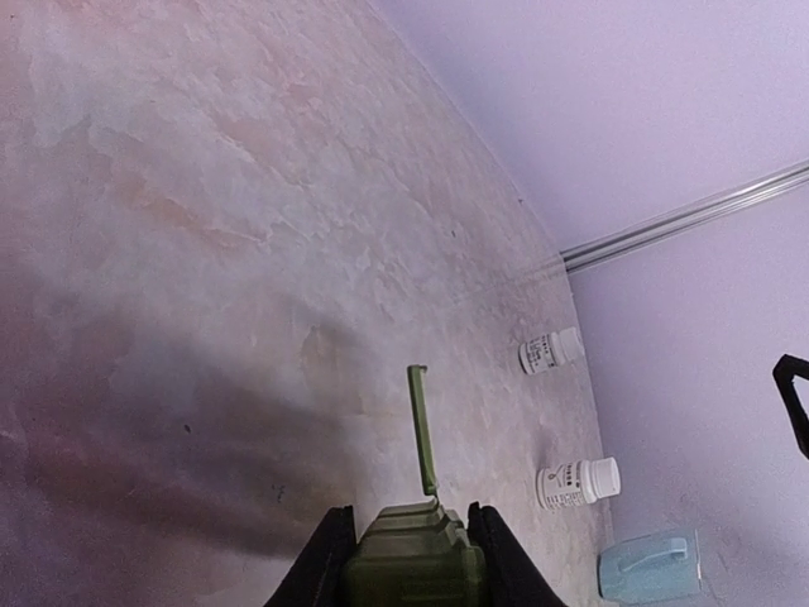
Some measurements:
In terms of horizontal position, does the gripper sit left of the small white bottle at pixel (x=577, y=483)? Reply YES or NO.
Answer: YES
Tell me: right or left, which direction moves the gripper toward the pale blue mug?
Answer: right
